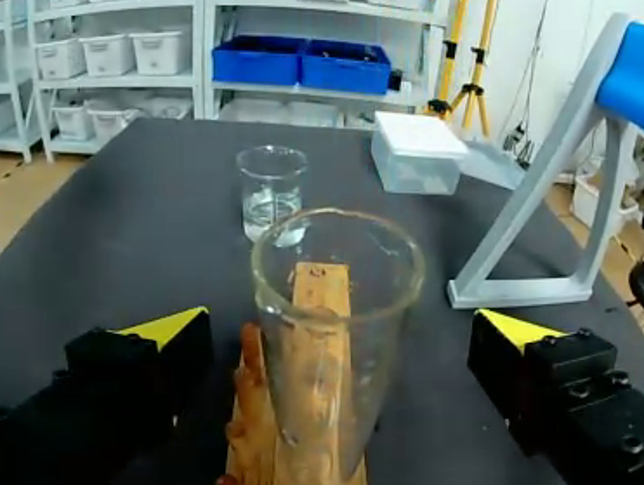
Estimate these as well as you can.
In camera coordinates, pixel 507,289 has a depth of 312 millimeters.
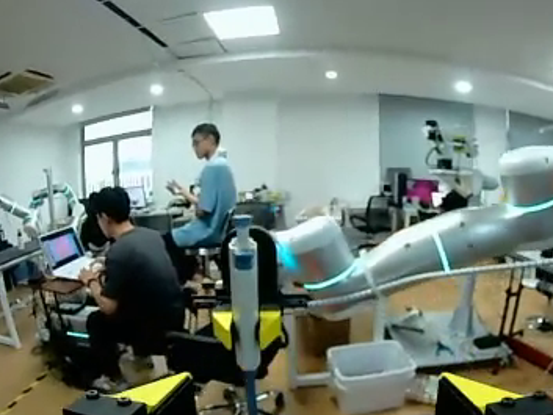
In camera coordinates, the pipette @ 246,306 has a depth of 283 millimeters.
